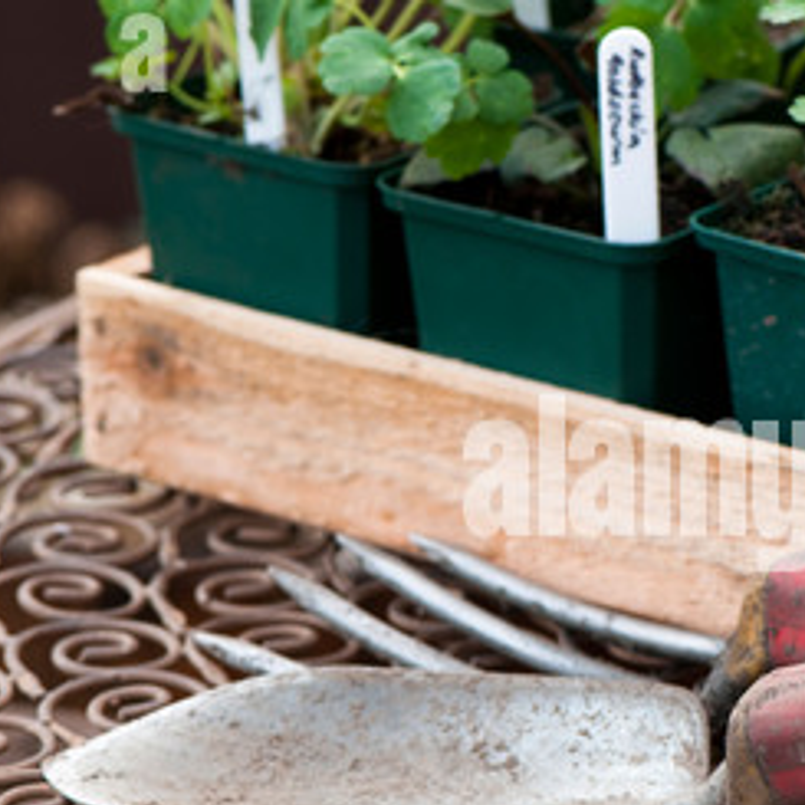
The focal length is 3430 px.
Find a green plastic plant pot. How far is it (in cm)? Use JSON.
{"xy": [566, 303], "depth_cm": 92.5}
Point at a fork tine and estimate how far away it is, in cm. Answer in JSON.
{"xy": [573, 609], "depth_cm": 91.4}
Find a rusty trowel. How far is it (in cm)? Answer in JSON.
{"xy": [648, 744], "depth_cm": 83.6}
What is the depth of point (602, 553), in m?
0.935
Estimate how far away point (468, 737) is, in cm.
84.3
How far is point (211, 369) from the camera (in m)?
0.994
